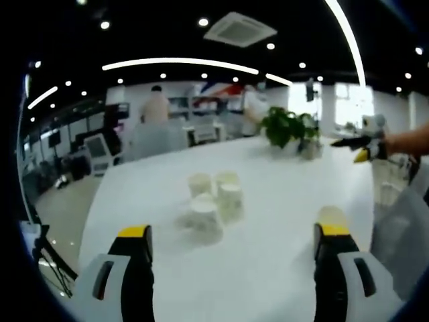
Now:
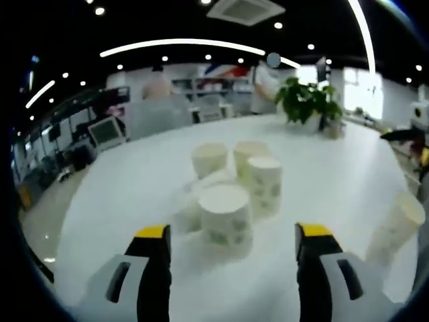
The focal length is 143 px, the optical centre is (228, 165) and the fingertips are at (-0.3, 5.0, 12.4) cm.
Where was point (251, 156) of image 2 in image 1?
[223, 183]
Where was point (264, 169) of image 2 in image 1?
[230, 191]
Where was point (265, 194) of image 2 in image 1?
[230, 207]
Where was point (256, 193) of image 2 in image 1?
[224, 207]
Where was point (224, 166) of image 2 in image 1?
[209, 189]
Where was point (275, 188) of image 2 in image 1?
[237, 203]
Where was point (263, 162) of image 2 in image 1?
[230, 187]
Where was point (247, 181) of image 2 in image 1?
[220, 199]
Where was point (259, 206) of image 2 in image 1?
[228, 214]
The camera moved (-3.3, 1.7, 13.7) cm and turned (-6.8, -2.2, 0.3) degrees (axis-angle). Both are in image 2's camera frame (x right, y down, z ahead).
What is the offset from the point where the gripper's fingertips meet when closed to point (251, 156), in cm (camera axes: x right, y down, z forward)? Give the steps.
Match in image 1: (223, 183)
Lens distortion: small
Without the rotation = (223, 183) rotated by (6.8, 2.2, -0.3) degrees = (229, 166)
Parallax in x = 229 - 251 = -22 px
Pixels from centre = 229 - 228 = 1 px
Depth = (focal length × move right - pixels from centre × move ahead) / parallax = (143 × (-3.3) - 1 × 13.7) / (-22) = (-471.9 - 13.7) / (-22) = -485.6 / (-22) = 22.1 cm
Right of the camera = (x - centre x) × depth / focal length = (251 - 228) × 22.1 / 143 = 3.6 cm
Down from the camera = (y - centre y) × depth / focal length = (156 - 165) × 22.1 / 143 = -1.4 cm
From the fingertips = (right, down, depth) - fingertips = (3.6, -1.4, 22.1) - (-0.3, 5.0, 12.4) = (3.9, -6.4, 9.7) cm
If I closed now, would that point be between the fingertips? no
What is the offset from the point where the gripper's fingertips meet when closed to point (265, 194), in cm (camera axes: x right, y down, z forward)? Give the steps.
Match in image 1: (230, 207)
Lens distortion: too large to triangulate
Depth ≈ 19.4 cm
Right of the camera ≈ 5.1 cm
Down from the camera ≈ 4.2 cm
From the fingertips = (right, down, depth) - fingertips = (5.1, 4.2, 19.4) - (-0.3, 5.0, 12.4) = (5.4, -0.8, 7.0) cm
If I closed now, would that point be between the fingertips? no
